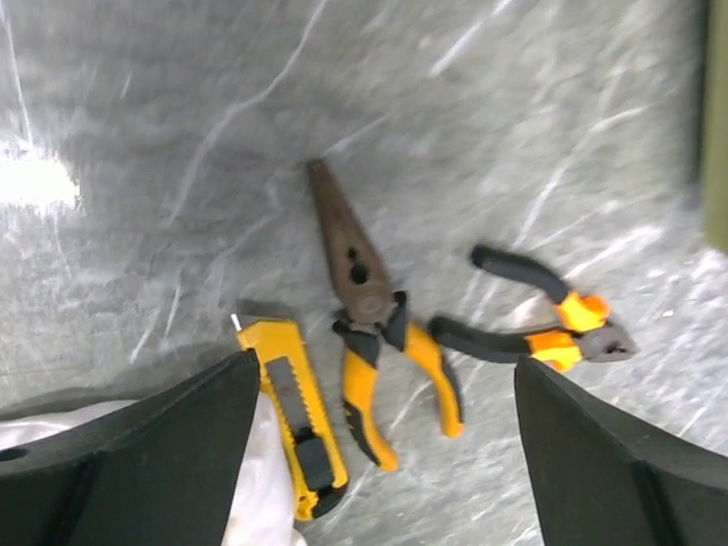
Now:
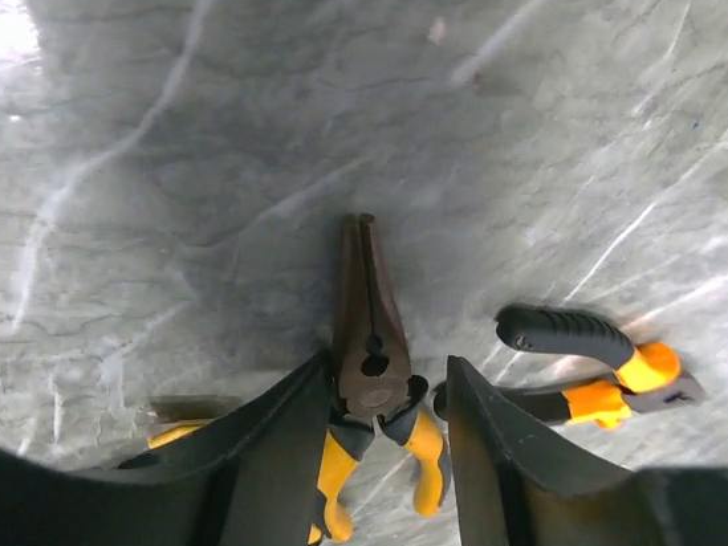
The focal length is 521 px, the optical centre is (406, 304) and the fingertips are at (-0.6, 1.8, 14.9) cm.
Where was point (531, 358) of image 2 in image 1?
[499, 300]
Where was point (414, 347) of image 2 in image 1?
[415, 276]
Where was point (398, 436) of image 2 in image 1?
[396, 341]
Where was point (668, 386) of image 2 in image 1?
[605, 330]
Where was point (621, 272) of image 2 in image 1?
[550, 224]
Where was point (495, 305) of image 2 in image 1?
[468, 243]
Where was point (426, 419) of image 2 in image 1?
[418, 328]
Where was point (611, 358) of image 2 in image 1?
[554, 293]
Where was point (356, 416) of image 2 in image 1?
[360, 324]
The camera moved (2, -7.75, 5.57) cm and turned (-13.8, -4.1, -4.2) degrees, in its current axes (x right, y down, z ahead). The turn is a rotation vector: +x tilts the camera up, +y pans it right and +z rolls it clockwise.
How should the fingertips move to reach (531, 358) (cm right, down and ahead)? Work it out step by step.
Same point in image 1: (499, 300)
Lens distortion: small
Without the rotation = (499, 300) rotated by (13.8, 4.1, 4.2) degrees = (546, 179)
Disparity in y = 179 - 358 = -179 px
Pixels from centre = 179 - 304 = -125 px
Depth = (focal length * move down - pixels from centre * move ahead) / disparity = (521 * (-7.75) - (-125) * 5.57) / (-179) = (-4037.75 - (-696.25)) / (-179) = -3341.5 / (-179) = 18.7 cm
Right of the camera = (x - centre x) * depth / focal length = (531 - 406) * 18.7 / 521 = 4.5 cm
Down from the camera = (y - centre y) * depth / focal length = (358 - 304) * 18.7 / 521 = 1.9 cm
Offset = (right, down, depth) - fingertips = (4.5, 1.9, 18.7) - (-0.6, 1.8, 14.9) = (5.1, 0.1, 3.8) cm
Between the fingers? no
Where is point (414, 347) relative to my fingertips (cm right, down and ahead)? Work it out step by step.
Same point in image 1: (415, 276)
Lens distortion: small
Without the rotation = (415, 276) rotated by (13.8, 4.1, 4.2) degrees = (461, 148)
Disparity in y = 148 - 347 = -199 px
Pixels from centre = 148 - 304 = -156 px
Depth = (focal length * move down - pixels from centre * move ahead) / disparity = (521 * (-7.75) - (-156) * 5.57) / (-199) = (-4037.75 - (-868.92)) / (-199) = -3168.83 / (-199) = 15.9 cm
Right of the camera = (x - centre x) * depth / focal length = (414 - 406) * 15.9 / 521 = 0.2 cm
Down from the camera = (y - centre y) * depth / focal length = (347 - 304) * 15.9 / 521 = 1.3 cm
Offset = (right, down, depth) - fingertips = (0.2, 1.3, 15.9) - (-0.6, 1.8, 14.9) = (0.8, -0.5, 1.0) cm
Between the fingers? maybe
